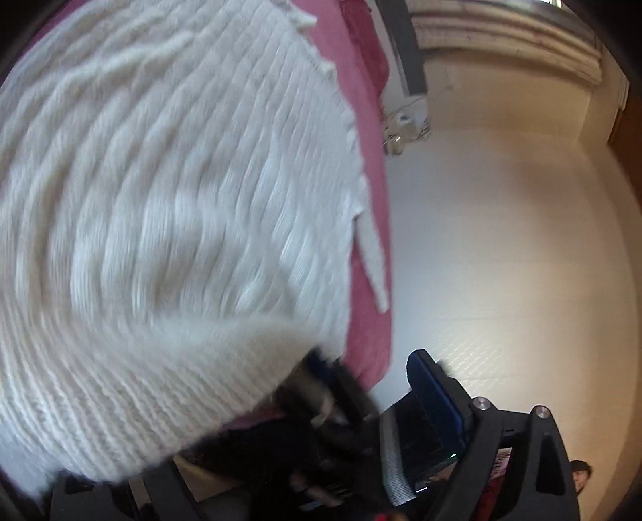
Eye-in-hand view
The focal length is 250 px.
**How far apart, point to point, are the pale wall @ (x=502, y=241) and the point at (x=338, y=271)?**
Roughly 1.459 m in a straight line.

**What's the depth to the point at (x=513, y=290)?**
Its depth is about 1.114 m.

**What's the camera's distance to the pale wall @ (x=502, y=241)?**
It's about 1.229 m away.

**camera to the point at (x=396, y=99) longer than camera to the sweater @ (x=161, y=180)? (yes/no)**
yes

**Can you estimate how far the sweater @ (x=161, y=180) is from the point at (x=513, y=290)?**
1.591 m or so.

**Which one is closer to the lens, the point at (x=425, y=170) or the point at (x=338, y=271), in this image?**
The point at (x=338, y=271) sits closer.

